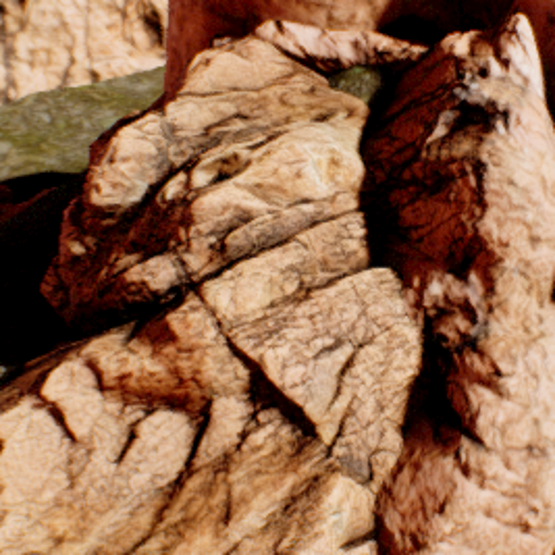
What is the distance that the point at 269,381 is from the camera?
20.2ft

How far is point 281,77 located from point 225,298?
2725mm

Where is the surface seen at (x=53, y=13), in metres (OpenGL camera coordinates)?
(-6.32, 7.82, -20.72)

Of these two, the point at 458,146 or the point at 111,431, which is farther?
the point at 111,431

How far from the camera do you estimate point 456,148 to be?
19.5 feet

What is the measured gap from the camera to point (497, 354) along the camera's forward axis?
5.68 m

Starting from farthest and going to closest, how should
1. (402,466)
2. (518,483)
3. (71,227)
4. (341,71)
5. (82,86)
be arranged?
(82,86) > (341,71) > (71,227) > (402,466) > (518,483)

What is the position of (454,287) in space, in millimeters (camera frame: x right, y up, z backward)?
(1695, -94, -6135)

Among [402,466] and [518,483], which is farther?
[402,466]

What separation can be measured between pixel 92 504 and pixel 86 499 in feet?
0.21

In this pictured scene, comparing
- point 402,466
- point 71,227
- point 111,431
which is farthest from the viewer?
point 71,227

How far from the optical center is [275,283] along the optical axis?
6158mm

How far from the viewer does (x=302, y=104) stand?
7.09 meters

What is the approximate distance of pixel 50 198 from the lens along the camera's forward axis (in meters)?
9.96

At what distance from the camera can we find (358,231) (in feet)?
21.3

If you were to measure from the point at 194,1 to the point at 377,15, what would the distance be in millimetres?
2303

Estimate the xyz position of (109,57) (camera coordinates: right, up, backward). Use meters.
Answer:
(-5.07, 7.04, -22.07)

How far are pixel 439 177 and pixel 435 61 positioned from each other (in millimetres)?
1502

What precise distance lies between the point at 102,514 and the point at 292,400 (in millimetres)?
1769

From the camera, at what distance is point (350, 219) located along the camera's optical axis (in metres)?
6.47

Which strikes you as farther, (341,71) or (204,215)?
(341,71)

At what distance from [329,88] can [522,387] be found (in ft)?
12.9

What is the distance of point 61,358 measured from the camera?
21.2 ft
